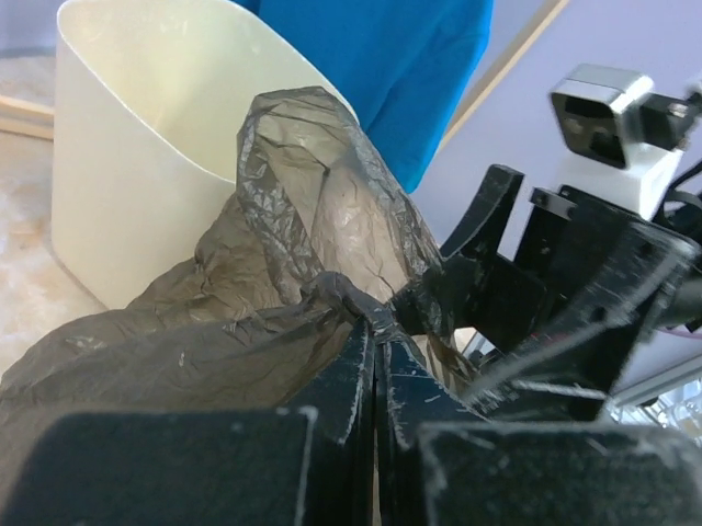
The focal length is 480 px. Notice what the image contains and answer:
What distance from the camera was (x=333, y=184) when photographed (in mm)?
230

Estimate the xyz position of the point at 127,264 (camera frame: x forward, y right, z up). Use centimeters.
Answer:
(43.0, -19.7, -0.1)

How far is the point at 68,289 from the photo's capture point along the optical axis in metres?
0.50

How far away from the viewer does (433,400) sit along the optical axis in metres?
0.08

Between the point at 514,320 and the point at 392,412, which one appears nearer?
the point at 392,412

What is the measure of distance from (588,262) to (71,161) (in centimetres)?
38.5

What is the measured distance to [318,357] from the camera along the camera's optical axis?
0.544 feet

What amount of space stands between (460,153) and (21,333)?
2.196ft

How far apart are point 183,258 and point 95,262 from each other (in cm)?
12.4

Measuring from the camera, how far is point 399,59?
471 millimetres

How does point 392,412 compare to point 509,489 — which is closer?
point 509,489

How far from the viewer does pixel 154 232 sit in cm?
38.3

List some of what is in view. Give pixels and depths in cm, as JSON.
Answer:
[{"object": "trash bin", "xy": [123, 176], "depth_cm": 35.7}]

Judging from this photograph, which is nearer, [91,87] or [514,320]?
[514,320]

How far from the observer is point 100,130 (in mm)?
342

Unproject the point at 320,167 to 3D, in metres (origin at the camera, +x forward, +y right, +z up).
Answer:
(0.234, -0.014, 0.047)

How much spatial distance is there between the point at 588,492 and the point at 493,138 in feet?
2.67

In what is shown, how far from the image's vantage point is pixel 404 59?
469 mm
